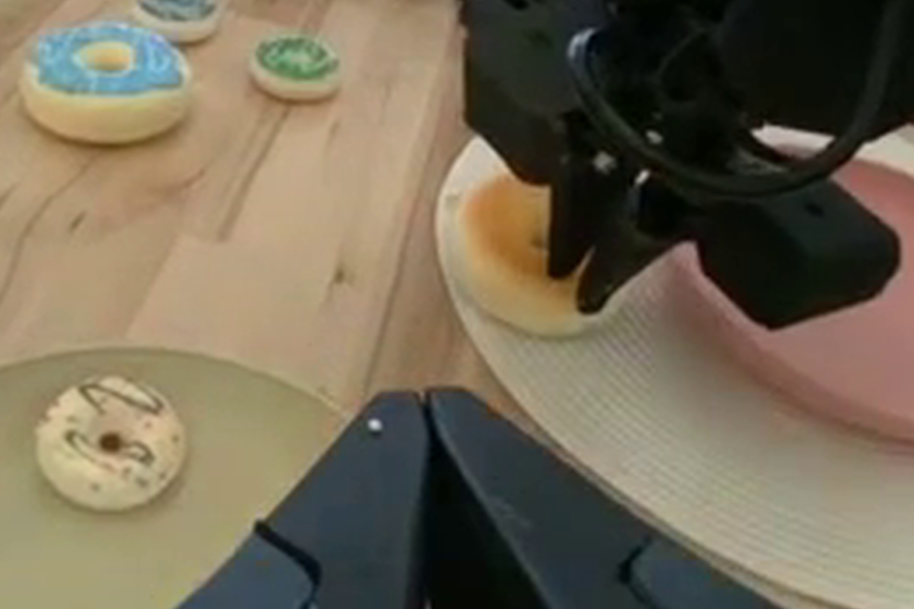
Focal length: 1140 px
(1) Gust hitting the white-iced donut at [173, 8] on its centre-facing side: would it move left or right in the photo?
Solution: left
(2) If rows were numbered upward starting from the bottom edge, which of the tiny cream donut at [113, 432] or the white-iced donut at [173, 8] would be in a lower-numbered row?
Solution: the tiny cream donut
